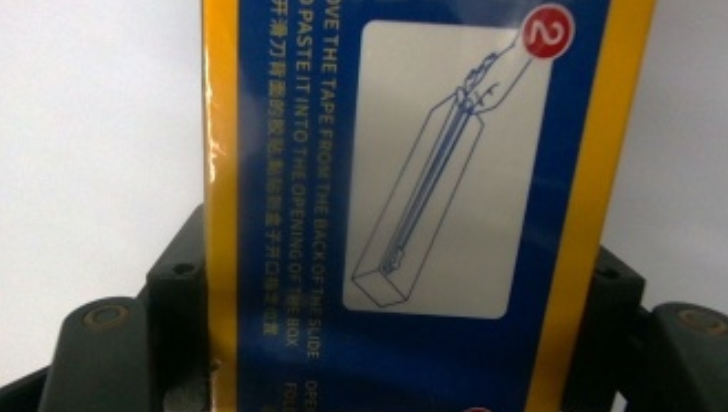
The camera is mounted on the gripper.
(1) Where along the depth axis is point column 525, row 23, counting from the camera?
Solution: Maybe 6.2 centimetres.
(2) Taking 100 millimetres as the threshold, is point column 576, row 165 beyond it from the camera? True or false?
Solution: False
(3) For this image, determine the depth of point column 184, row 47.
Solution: 15.3 centimetres, roughly.
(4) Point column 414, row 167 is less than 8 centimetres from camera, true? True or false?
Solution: True
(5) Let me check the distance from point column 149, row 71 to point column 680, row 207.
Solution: It comes to 16.6 centimetres.
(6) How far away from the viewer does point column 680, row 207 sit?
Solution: The camera is 13.8 centimetres from point column 680, row 207.
